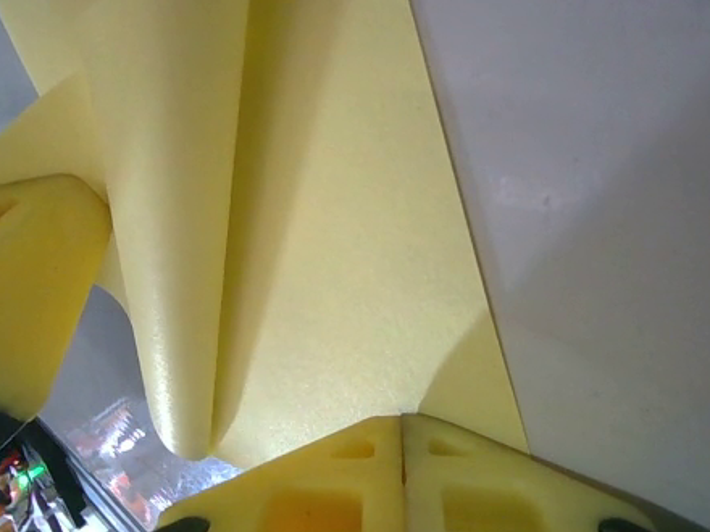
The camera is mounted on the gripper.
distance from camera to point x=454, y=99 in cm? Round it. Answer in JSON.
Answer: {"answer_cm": 6}
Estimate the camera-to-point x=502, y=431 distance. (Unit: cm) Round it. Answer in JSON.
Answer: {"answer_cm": 8}
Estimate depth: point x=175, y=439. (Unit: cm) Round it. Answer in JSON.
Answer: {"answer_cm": 14}
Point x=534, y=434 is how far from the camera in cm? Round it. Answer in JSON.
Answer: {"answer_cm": 7}
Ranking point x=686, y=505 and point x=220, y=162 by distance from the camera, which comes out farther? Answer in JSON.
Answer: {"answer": "point x=220, y=162"}
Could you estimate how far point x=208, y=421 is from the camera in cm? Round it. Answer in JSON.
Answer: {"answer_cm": 14}
